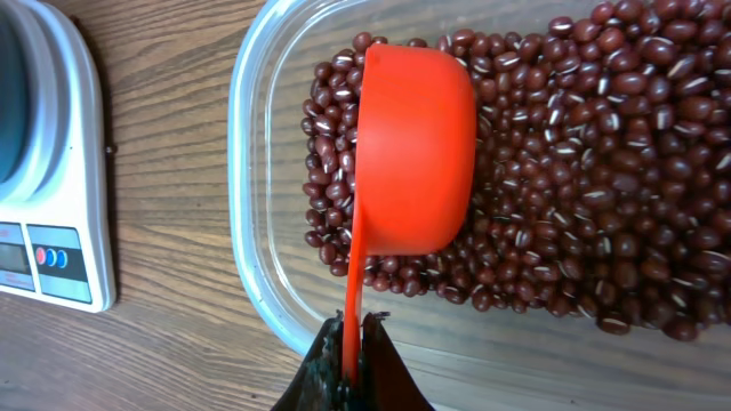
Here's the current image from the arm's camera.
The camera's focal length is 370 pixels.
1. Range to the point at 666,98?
About 9.8 cm
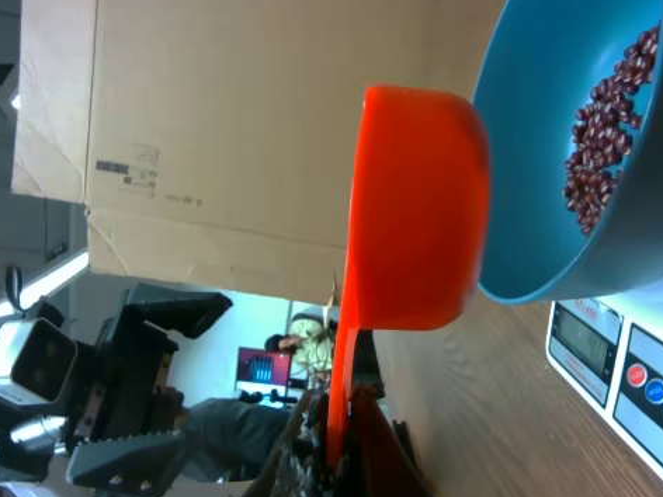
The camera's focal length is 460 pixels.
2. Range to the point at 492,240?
About 25.5 cm
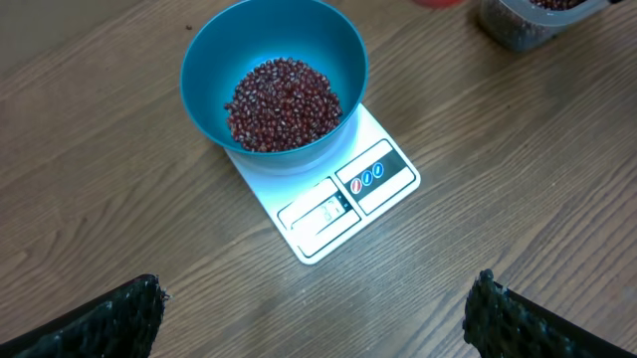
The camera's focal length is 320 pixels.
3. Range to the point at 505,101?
About 37.6 cm
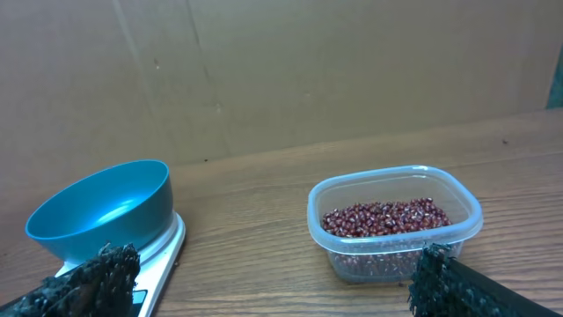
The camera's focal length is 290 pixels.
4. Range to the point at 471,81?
About 55.5 cm
